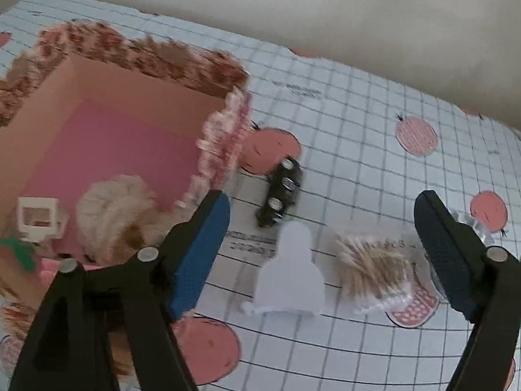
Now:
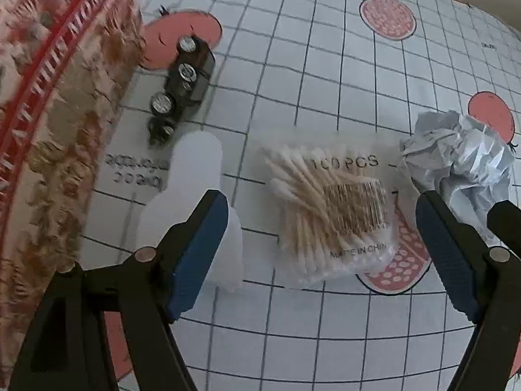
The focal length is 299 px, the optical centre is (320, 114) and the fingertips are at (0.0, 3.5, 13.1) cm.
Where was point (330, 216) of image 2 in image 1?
[375, 275]
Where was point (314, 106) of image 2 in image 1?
[364, 206]
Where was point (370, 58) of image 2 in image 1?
[402, 171]
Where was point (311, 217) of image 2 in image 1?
[363, 275]
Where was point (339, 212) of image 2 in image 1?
[380, 273]
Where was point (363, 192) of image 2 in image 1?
[395, 262]
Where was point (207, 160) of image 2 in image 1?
[303, 240]
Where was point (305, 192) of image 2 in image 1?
[361, 261]
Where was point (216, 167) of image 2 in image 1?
[309, 244]
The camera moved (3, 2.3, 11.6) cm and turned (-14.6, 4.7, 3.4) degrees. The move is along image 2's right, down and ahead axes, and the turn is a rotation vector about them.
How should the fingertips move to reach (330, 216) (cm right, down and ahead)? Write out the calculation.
Same point in image 1: (375, 275)
Lens distortion: too large to triangulate
Depth ≈ 14.9 cm
Right of the camera ≈ 0.5 cm
Down from the camera ≈ 5.3 cm
Offset = (right, down, depth) - fingertips = (0.5, 5.3, 14.9) - (0.0, 3.5, 13.1) = (0.5, 1.8, 1.8) cm
Between the fingers? no
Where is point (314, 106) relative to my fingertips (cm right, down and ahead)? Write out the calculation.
Same point in image 1: (364, 206)
Lens distortion: too large to triangulate
Depth ≈ 22.1 cm
Right of the camera = (x - centre x) × depth / focal length = (314 - 320) × 22.1 / 299 = -0.4 cm
Down from the camera = (y - centre y) × depth / focal length = (106 - 114) × 22.1 / 299 = -0.6 cm
Offset = (right, down, depth) - fingertips = (-0.4, -0.6, 22.1) - (0.0, 3.5, 13.1) = (-0.4, -4.1, 9.0) cm
Between the fingers? no
